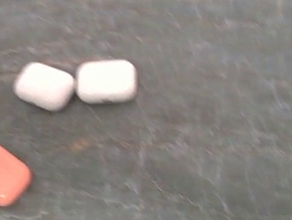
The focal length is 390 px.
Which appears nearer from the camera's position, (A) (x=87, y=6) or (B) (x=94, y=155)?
(B) (x=94, y=155)

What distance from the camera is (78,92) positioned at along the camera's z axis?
385 millimetres

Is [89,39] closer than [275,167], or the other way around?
[275,167]

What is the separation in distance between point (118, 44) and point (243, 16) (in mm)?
138

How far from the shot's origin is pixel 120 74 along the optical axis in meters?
0.385

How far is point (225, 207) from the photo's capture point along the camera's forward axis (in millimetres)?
334

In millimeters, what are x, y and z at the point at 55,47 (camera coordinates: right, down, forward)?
(-103, -71, 435)

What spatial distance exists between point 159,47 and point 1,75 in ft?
0.580

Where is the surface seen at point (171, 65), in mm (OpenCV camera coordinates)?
(25, -46, 415)

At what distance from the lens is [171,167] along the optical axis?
35.5 cm

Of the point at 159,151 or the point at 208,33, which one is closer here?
the point at 159,151

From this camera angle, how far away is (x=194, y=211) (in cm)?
33.3

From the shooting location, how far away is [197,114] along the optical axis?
383 millimetres

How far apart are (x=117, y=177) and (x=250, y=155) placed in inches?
4.69

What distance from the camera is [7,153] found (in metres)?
0.348

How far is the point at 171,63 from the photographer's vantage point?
416 millimetres

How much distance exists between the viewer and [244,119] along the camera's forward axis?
1.241 ft

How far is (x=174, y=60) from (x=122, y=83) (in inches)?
2.70

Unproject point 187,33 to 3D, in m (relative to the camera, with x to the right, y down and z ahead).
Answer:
(0.043, -0.082, 0.437)

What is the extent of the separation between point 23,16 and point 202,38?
0.214 meters

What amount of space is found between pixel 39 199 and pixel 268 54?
10.58 inches

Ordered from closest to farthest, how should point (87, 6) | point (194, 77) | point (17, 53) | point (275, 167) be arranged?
1. point (275, 167)
2. point (194, 77)
3. point (17, 53)
4. point (87, 6)

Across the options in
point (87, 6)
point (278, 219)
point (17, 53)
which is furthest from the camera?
point (87, 6)
